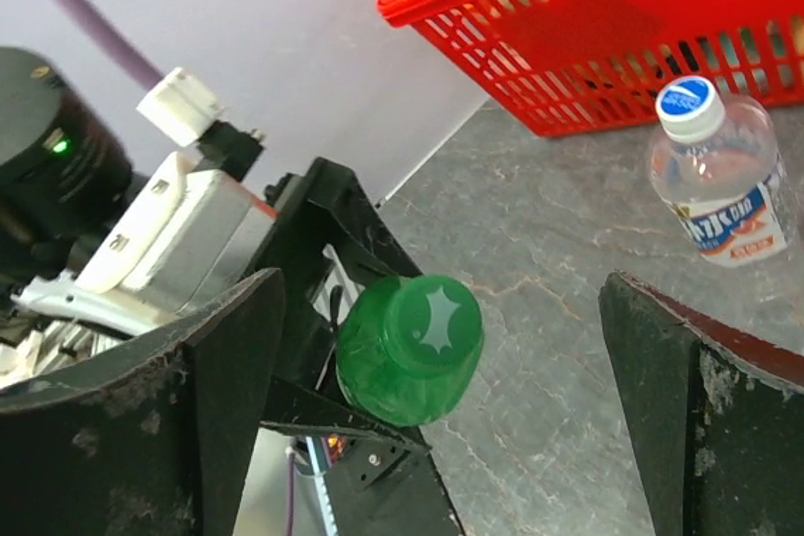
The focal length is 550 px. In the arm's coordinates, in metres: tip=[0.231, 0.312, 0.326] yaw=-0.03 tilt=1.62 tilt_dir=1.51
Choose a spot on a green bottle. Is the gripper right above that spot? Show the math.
Green bottle: pixel (409, 349)
Going straight down, the gripper lands at: (737, 520)
Error right in the picture ≈ -0.025 m
Error up in the picture ≈ -0.004 m
Picture right, in the arm's axes = (cos(yaw), sin(yaw)) = (cos(-0.03), sin(-0.03)) = (1.000, -0.030)
Picture up, in the arm's axes = (-sin(yaw), cos(yaw)) = (0.030, 1.000)
Move = error right * picture right + error up * picture up = -0.025 * (1.000, -0.030) + (-0.004) * (0.030, 1.000) = (-0.025, -0.003) m
Target = tip + move = (0.231, 0.312) + (-0.025, -0.003) = (0.206, 0.309) m
Distance to move = sqrt((-0.025)^2 + (-0.003)^2) = 0.025 m
Lined up (within 0.02 m)? 0.025 >= 0.02, so no
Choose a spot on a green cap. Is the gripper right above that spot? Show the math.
Green cap: pixel (433, 320)
Going straight down, the gripper lands at: (737, 520)
Error right in the picture ≈ -0.016 m
Error up in the picture ≈ 0.004 m
Picture right, in the arm's axes = (cos(yaw), sin(yaw)) = (cos(-0.03), sin(-0.03)) = (1.000, -0.030)
Picture up, in the arm's axes = (-sin(yaw), cos(yaw)) = (0.030, 1.000)
Move = error right * picture right + error up * picture up = -0.016 * (1.000, -0.030) + 0.004 * (0.030, 1.000) = (-0.016, 0.004) m
Target = tip + move = (0.231, 0.312) + (-0.016, 0.004) = (0.215, 0.316) m
Distance to move = sqrt((-0.016)^2 + 0.004^2) = 0.016 m
Lined up (within 0.02 m)? 0.016 < 0.02, so yes
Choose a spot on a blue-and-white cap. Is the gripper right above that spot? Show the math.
Blue-and-white cap: pixel (687, 103)
Going straight down, the gripper lands at: (737, 520)
Error right in the picture ≈ 0.077 m, ignoring height (the point only appears left of the landing spot because of the viewpoint)
Error up in the picture ≈ 0.142 m
Picture right, in the arm's axes = (cos(yaw), sin(yaw)) = (cos(-0.03), sin(-0.03)) = (1.000, -0.030)
Picture up, in the arm's axes = (-sin(yaw), cos(yaw)) = (0.030, 1.000)
Move = error right * picture right + error up * picture up = 0.077 * (1.000, -0.030) + 0.142 * (0.030, 1.000) = (0.081, 0.140) m
Target = tip + move = (0.231, 0.312) + (0.081, 0.140) = (0.312, 0.452) m
Distance to move = sqrt(0.081^2 + 0.140^2) = 0.162 m
Lined up (within 0.02 m)? 0.162 >= 0.02, so no
